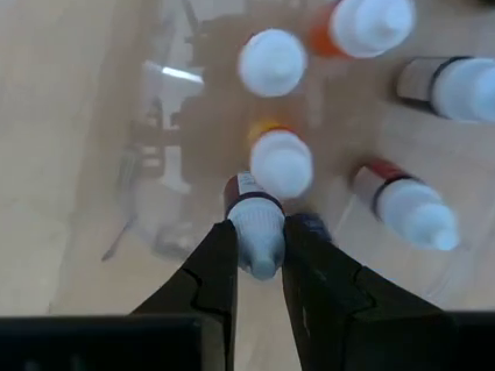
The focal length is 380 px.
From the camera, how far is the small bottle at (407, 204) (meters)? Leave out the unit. 0.109
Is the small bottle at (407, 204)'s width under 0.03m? yes
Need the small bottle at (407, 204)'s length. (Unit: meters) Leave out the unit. 0.040
